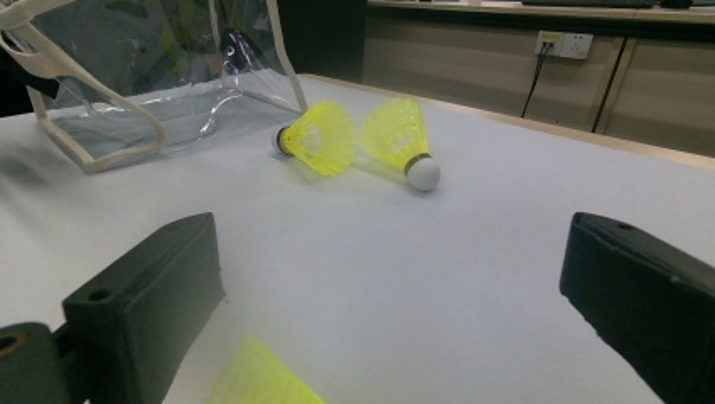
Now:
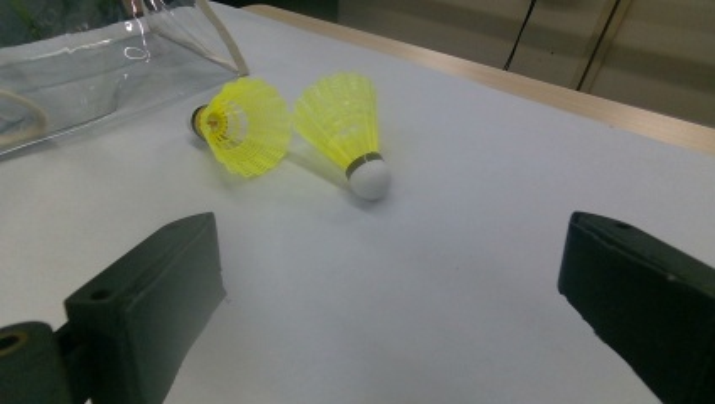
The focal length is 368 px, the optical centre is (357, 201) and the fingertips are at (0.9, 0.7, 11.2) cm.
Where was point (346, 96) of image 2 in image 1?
[402, 113]
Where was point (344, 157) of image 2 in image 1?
[403, 157]
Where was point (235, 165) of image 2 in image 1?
[313, 167]
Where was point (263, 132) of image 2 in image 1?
[332, 146]
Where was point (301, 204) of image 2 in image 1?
[368, 193]
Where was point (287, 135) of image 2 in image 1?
[352, 149]
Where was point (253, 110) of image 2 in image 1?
[325, 129]
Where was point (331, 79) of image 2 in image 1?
[391, 101]
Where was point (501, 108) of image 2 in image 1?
[522, 136]
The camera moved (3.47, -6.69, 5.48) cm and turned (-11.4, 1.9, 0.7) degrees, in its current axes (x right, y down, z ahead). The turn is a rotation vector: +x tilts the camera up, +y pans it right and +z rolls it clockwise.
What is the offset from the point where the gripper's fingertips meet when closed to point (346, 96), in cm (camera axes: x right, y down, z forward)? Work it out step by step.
Match in image 1: (402, 113)
Lens distortion: small
With the camera's turn undone = (402, 113) rotated by (11.4, -1.9, -0.7) degrees = (391, 31)
Parallax in y = 31 − 96 = -65 px
Pixels from centre = 31 − 201 = -170 px
Depth = (focal length × move down − pixels from centre × move ahead) ÷ parallax = (368 × (-6.69) − (-170) × 5.48) ÷ (-65) = (-2461.92 − (-931.6)) ÷ (-65) = -1530.32 ÷ (-65) = 23.5 cm
Right of the camera = (x − centre x) × depth ÷ focal length = (346 − 357) × 23.5 ÷ 368 = -0.7 cm
Down from the camera = (y − centre y) × depth ÷ focal length = (96 − 201) × 23.5 ÷ 368 = -6.7 cm
From the fingertips = (right, down, depth) − fingertips = (-0.7, -6.7, 23.5) − (0.9, 0.7, 11.2) = (-1.6, -7.4, 12.3) cm
If I closed now, would that point be between the fingertips? no
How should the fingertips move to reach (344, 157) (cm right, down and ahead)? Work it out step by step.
Match in image 1: (403, 157)
Lens distortion: small
With the camera's turn undone = (403, 157) rotated by (11.4, -1.9, -0.7) degrees = (391, 80)
Parallax in y = 80 − 157 = -77 px
Pixels from centre = 80 − 201 = -121 px
Depth = (focal length × move down − pixels from centre × move ahead) ÷ parallax = (368 × (-6.69) − (-121) × 5.48) ÷ (-77) = (-2461.92 − (-663.08)) ÷ (-77) = -1798.84 ÷ (-77) = 23.4 cm
Right of the camera = (x − centre x) × depth ÷ focal length = (344 − 357) × 23.4 ÷ 368 = -0.8 cm
Down from the camera = (y − centre y) × depth ÷ focal length = (157 − 201) × 23.4 ÷ 368 = -2.8 cm
From the fingertips = (right, down, depth) − fingertips = (-0.8, -2.8, 23.4) − (0.9, 0.7, 11.2) = (-1.7, -3.5, 12.2) cm
If I closed now, would that point be between the fingertips? no
